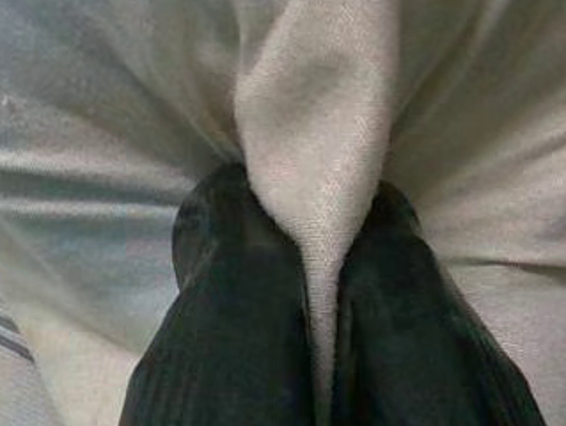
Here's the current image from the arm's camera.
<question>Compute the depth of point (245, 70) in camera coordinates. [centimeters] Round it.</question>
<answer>8 cm.</answer>
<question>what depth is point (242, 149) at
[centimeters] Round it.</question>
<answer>8 cm.</answer>
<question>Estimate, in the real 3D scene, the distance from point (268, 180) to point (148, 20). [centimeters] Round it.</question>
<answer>2 cm.</answer>
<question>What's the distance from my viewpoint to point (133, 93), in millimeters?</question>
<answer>84 mm.</answer>
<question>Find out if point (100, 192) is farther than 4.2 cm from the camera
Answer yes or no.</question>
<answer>Yes.</answer>
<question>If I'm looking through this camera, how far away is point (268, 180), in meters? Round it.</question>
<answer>0.08 m.</answer>
